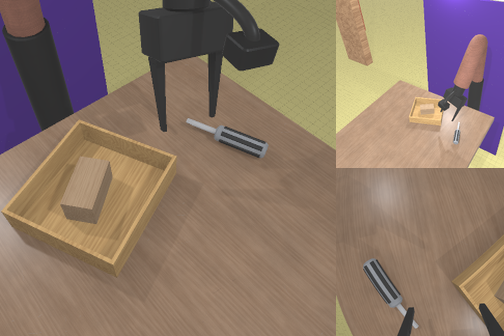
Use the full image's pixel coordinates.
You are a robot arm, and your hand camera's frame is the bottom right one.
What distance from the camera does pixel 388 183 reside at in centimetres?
21.1

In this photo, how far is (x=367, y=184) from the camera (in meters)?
0.210

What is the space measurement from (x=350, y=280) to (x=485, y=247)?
24.9cm

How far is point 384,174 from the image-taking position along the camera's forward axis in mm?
212

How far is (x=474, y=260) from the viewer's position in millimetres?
205

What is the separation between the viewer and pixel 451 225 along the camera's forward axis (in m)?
0.208

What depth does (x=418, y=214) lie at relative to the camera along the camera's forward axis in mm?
208

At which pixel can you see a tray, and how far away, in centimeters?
(497, 274), 20.1 centimeters

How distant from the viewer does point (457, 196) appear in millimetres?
211

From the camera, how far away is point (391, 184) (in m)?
0.211

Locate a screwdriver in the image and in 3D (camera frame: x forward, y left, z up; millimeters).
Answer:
[384,285], at (176, 52, -49)

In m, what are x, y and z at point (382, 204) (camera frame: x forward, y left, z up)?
(0.208, 0.067, 0.083)

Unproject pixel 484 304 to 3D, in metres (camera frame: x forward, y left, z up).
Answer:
(0.113, -0.066, -0.056)
